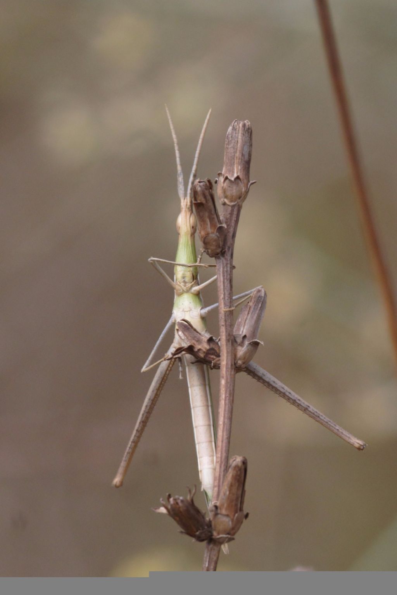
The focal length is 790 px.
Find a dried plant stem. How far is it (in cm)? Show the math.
Location: (226, 367)
Edge pixels: (214, 570), (235, 204)
Apparent size = √((235 - 214)² + (570 - 204)²) = 367 px
Actual size ≈ 5.3 cm
Depth = focal length · actual size / apparent size = 790 · 5.3 / 367 = 11.4 cm
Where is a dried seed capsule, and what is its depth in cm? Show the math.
Location: (230, 502)
Edge pixels: (221, 542), (240, 456)
Apparent size = √((240 - 221)² + (542 - 456)²) = 88 px
Actual size ≈ 1.2 cm
Depth = focal length · actual size / apparent size = 790 · 1.2 / 88 = 10.8 cm
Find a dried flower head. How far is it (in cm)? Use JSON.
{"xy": [187, 516], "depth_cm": 10.9}
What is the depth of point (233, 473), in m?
0.11
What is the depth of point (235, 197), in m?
0.12
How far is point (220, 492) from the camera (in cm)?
11.0
